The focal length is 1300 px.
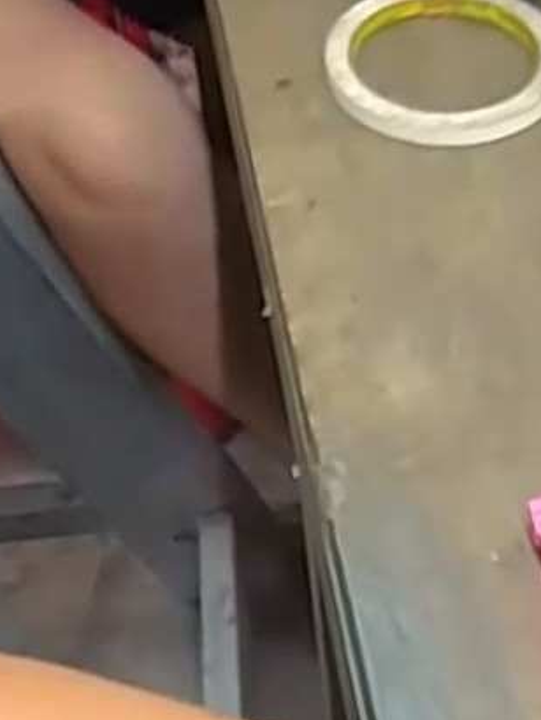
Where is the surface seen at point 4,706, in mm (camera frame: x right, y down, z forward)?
(-61, 80, 315)

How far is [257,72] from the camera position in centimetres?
54.1

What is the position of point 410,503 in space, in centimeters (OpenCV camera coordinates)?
(4.3, 4.4, 39.7)

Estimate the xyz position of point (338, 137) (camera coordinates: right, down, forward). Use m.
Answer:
(0.027, -0.088, 0.511)

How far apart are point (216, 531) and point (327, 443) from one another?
62.4 cm

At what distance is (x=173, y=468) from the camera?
3.110 feet

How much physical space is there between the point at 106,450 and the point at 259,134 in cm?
46.0

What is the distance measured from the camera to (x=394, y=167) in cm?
49.2

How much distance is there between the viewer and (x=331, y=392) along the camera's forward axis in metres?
0.43

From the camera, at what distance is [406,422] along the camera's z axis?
0.42 m

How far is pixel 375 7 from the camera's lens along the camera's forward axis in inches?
21.44

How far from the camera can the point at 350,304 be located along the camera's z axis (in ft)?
1.48

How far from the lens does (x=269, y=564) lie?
3.333ft

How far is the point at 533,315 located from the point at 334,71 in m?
0.15

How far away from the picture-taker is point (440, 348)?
435 mm
